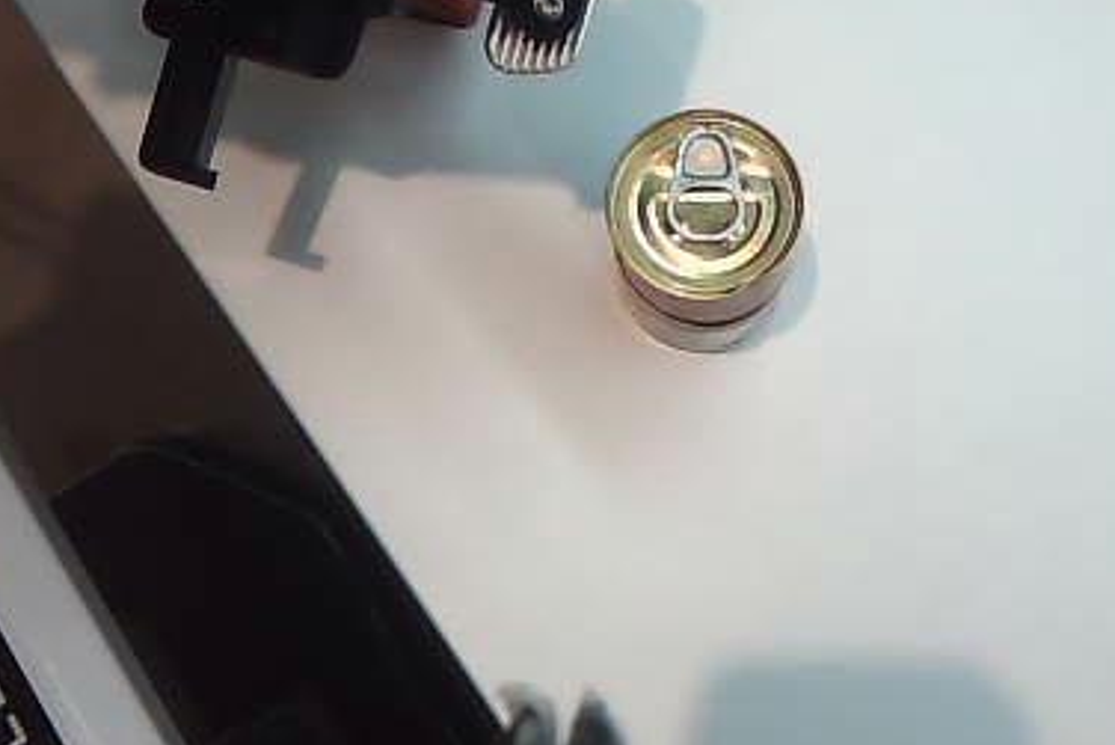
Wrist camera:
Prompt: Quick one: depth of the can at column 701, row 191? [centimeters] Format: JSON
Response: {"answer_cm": 36.6}

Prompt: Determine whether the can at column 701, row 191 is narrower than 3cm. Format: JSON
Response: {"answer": false}

